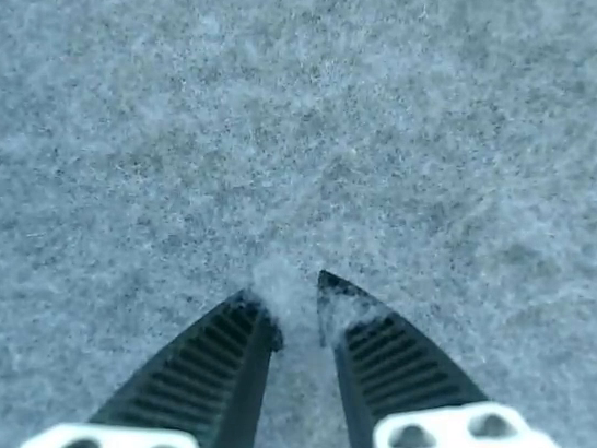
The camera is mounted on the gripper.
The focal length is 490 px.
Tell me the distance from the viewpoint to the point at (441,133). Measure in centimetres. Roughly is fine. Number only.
13
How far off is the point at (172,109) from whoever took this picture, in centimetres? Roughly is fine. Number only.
14
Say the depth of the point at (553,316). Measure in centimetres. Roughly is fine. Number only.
13
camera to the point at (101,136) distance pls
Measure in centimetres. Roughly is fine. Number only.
14
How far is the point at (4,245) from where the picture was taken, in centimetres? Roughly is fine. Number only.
15
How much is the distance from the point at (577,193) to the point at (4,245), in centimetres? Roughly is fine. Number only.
16
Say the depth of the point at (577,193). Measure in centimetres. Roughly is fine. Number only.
13
